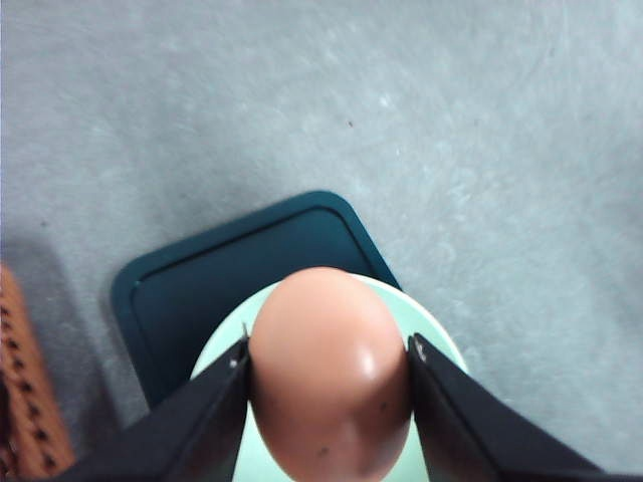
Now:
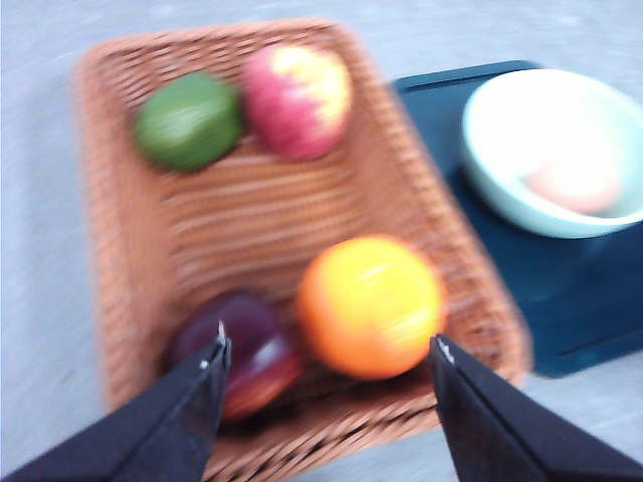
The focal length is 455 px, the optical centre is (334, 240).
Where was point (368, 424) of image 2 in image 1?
out of view
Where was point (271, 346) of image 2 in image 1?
out of view
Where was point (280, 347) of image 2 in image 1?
out of view
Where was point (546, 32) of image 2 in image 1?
[348, 127]
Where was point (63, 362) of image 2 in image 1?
out of view
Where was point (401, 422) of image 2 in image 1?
out of view
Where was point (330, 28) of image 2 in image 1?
out of view
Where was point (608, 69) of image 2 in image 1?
[426, 176]
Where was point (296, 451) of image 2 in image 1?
out of view
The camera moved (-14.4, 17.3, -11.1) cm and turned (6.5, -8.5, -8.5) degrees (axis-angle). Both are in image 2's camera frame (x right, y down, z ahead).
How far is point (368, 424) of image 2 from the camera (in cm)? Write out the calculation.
In image 1: out of view, so can't triangulate
Estimated depth ≈ 20.4 cm
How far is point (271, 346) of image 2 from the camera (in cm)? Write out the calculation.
In image 1: out of view, so can't triangulate
Estimated depth ≈ 21.5 cm
